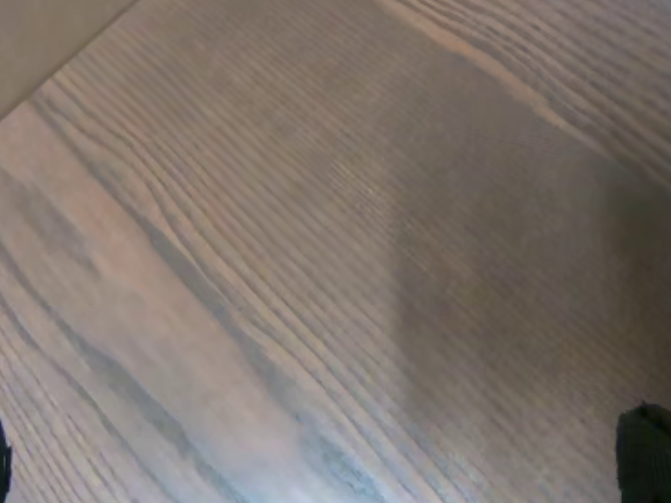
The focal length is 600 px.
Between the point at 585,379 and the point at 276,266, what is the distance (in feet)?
0.510

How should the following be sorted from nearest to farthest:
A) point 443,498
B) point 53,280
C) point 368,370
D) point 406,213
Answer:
point 443,498 < point 368,370 < point 406,213 < point 53,280

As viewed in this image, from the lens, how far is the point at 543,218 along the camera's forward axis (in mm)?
294

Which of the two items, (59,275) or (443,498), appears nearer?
(443,498)

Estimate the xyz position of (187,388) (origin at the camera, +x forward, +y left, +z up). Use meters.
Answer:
(0.294, 0.073, -0.067)

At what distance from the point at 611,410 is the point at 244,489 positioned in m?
0.167

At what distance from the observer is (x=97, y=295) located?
319mm

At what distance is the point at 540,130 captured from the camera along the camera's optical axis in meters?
0.310

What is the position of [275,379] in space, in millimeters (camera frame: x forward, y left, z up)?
(288, 29, -61)

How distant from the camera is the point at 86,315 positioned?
1.036ft

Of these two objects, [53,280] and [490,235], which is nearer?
[490,235]

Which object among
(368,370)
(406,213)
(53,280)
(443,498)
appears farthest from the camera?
(53,280)

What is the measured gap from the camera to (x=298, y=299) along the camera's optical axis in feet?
0.984

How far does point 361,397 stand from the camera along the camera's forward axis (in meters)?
0.279

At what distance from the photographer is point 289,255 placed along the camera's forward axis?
12.16 inches

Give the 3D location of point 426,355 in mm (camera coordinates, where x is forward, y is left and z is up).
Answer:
(281, -43, -49)

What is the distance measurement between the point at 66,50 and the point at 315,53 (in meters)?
0.167

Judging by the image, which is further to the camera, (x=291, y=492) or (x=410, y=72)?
(x=410, y=72)

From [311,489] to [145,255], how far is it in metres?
0.149

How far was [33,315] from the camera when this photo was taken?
1.053 ft

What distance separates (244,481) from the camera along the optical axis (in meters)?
0.275

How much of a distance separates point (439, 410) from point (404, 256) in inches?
2.96

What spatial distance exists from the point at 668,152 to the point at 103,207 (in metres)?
0.303
